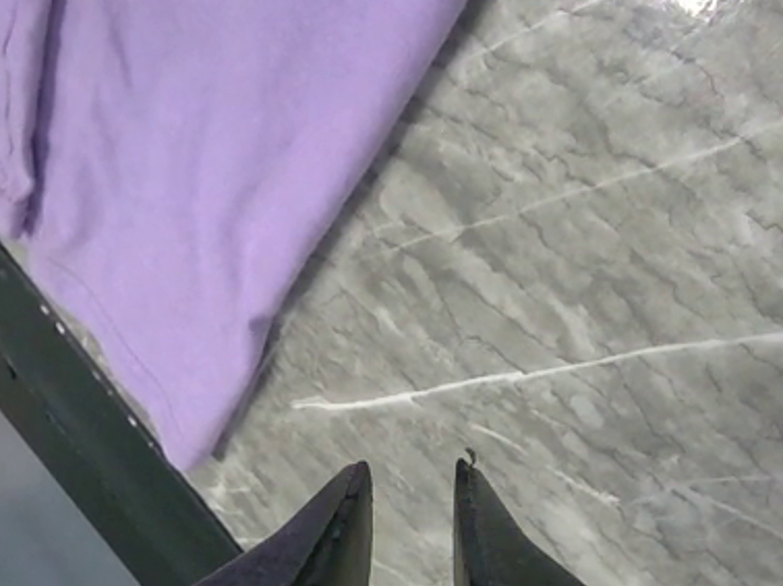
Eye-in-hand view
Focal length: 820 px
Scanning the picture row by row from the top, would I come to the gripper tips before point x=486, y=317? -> No.
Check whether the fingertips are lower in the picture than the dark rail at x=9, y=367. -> Yes.
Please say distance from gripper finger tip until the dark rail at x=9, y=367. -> I estimate 33.4 cm.
